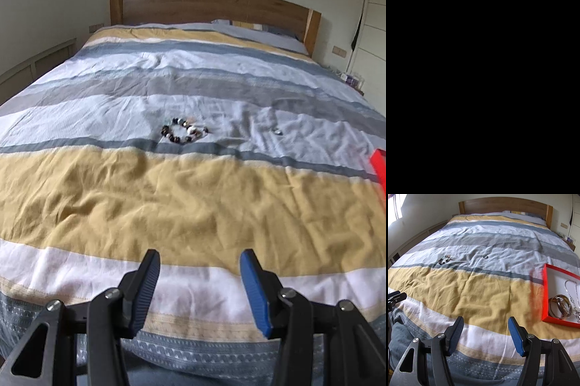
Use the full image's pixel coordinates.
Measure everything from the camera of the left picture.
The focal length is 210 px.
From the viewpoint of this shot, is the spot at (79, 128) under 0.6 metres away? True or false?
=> True.
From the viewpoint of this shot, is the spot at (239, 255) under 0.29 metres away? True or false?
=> True.
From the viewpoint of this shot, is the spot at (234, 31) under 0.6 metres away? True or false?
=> False.
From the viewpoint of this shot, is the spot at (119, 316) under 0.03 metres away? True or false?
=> False.
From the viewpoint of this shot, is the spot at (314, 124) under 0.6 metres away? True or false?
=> True.
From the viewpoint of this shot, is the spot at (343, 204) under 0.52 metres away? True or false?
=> True.
